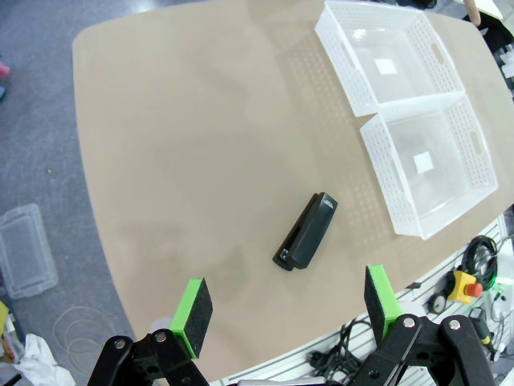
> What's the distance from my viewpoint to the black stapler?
365 millimeters.
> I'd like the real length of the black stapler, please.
120 millimeters.
